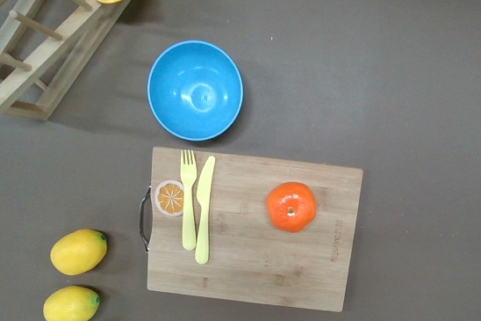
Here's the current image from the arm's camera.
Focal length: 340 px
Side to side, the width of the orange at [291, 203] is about 69 millimeters.
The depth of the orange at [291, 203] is 478 millimeters.
